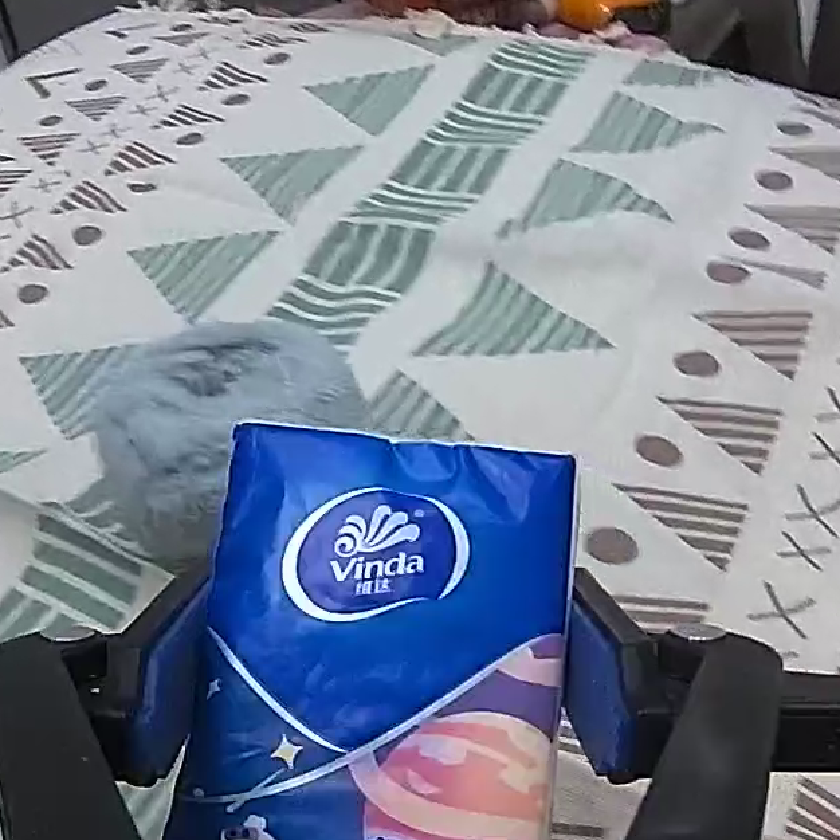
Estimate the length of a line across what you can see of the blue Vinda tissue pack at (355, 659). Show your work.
Physical size ≈ 4.4 cm
Opposite edges: (201, 643), (563, 681)
Size in pixels = sqrt((563 - 201)^2 + (681 - 643)^2) = 364 px
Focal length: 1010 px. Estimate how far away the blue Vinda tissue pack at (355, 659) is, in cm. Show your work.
Depth = focal length * physical size / size in pixels = 1010 * 4.4 / 364 = 12.2 cm
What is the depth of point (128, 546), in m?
0.340
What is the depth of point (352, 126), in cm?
55.4
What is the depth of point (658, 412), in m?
0.358
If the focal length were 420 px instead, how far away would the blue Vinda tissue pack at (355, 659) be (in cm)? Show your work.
Depth = focal length * physical size / size in pixels = 420 * 4.4 / 364 = 5.1 cm
